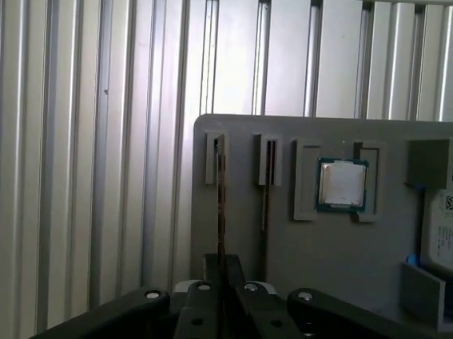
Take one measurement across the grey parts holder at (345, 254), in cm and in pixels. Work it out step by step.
Real size ≈ 16.9 cm
Opposite edges: (193, 210), (420, 220)
Apparent size = √((420 - 193)² + (220 - 210)²) = 227 px
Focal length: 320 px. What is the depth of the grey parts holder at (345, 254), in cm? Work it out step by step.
Distance = focal length × real size / apparent size = 320 × 16.9 / 227 = 23.8 cm
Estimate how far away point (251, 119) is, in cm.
22.8
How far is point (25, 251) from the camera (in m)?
0.241
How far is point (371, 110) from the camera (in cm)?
23.7
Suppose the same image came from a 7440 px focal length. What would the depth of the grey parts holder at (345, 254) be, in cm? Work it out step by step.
Distance = focal length × real size / apparent size = 7440 × 16.9 / 227 = 553.9 cm
